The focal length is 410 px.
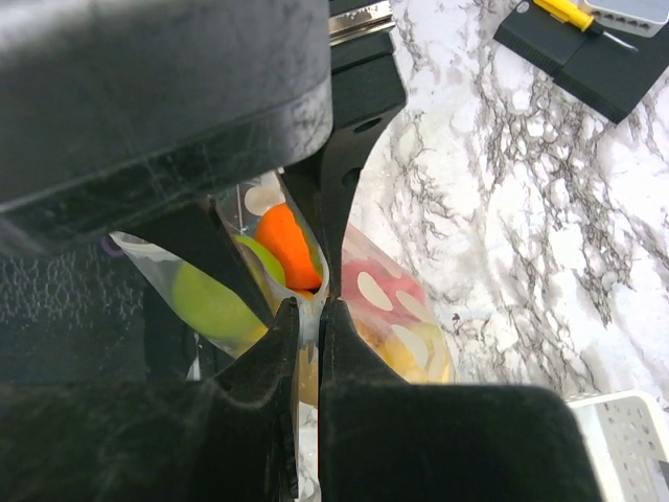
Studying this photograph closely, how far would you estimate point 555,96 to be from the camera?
535 millimetres

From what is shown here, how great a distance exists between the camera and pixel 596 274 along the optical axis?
18.88 inches

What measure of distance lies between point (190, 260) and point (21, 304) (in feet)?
1.653

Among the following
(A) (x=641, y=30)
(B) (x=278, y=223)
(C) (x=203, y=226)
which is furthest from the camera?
(A) (x=641, y=30)

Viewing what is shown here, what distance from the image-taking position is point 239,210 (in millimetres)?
507

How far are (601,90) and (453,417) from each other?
613mm

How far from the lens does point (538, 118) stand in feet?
1.733

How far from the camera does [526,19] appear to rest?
1.751ft

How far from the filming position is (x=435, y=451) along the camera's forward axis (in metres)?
0.029

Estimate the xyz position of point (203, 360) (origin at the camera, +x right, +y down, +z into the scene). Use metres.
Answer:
(-0.156, 0.123, 0.474)

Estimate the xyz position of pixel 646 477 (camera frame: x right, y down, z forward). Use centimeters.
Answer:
(29.6, 21.4, 38.9)

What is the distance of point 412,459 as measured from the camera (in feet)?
0.095

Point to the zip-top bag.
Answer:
[402, 303]

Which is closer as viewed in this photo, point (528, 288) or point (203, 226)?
point (203, 226)

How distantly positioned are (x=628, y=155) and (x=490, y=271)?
0.238 metres

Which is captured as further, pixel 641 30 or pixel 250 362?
pixel 641 30

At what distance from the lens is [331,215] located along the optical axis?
0.150 m

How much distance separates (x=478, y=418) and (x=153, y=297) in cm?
51.9
